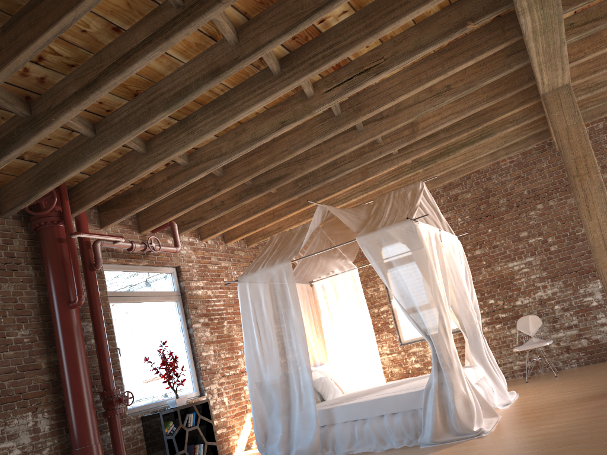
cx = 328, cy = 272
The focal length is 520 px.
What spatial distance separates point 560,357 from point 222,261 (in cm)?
528

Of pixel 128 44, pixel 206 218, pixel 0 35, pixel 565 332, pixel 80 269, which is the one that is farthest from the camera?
pixel 565 332

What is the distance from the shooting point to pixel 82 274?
5.81 m

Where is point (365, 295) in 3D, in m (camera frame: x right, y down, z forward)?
(0.63, 0.41, 9.15)

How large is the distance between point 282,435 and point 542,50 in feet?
14.6

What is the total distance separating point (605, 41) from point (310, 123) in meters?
3.16

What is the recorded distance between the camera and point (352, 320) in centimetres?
733

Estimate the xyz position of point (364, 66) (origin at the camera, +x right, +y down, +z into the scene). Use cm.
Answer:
(30, -186, 471)

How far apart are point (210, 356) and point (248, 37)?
4592mm

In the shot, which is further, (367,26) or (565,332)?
(565,332)

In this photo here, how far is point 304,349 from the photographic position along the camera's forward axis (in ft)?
18.2

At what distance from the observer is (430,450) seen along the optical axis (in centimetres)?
460

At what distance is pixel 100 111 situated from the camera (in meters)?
4.43

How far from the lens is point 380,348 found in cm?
899

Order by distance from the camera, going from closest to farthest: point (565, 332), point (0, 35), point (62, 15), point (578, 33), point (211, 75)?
point (62, 15), point (0, 35), point (211, 75), point (578, 33), point (565, 332)

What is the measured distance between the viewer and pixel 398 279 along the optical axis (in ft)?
17.2

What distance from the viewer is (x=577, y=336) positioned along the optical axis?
761 centimetres

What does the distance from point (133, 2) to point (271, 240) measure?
12.2 ft

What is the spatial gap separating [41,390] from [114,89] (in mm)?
2920

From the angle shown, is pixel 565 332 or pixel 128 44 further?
pixel 565 332

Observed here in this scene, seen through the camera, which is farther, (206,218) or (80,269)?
(206,218)

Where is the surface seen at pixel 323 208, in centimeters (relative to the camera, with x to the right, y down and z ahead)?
(-7, -73, 593)

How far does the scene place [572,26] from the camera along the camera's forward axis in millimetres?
5024
